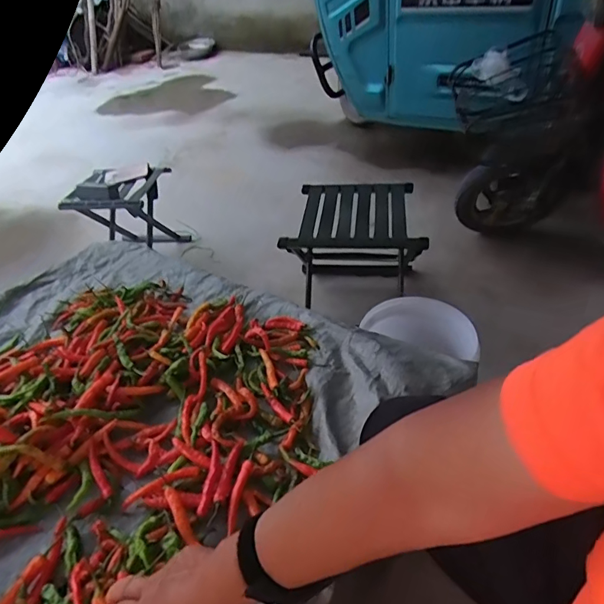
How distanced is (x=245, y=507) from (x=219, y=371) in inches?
10.67

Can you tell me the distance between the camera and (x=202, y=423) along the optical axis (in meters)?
0.723

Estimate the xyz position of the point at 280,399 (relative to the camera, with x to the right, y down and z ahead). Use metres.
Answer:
(-0.035, 0.159, 0.769)

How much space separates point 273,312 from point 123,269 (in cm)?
41.0

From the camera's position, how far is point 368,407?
0.752 meters

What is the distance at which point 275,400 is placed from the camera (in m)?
0.769

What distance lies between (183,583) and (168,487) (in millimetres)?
211

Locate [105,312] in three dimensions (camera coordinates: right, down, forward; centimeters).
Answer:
(-38.5, 2.0, 92.7)

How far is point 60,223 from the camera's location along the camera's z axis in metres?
2.050

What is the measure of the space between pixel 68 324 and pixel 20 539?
44.0 centimetres

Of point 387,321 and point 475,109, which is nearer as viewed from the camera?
point 387,321

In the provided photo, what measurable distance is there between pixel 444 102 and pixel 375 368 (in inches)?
58.95

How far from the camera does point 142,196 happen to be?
1.626 m

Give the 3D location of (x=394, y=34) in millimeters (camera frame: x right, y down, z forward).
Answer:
(317, -914, 1613)

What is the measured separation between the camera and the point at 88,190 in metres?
1.535

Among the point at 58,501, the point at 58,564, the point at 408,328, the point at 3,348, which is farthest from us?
the point at 408,328

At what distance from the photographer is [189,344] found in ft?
2.829

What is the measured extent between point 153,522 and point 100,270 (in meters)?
0.723

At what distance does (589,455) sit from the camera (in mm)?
217

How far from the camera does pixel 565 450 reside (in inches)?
8.76

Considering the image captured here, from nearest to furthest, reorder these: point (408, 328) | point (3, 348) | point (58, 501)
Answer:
point (58, 501), point (3, 348), point (408, 328)

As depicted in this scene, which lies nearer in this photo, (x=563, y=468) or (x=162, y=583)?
(x=563, y=468)

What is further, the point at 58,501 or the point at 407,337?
the point at 407,337
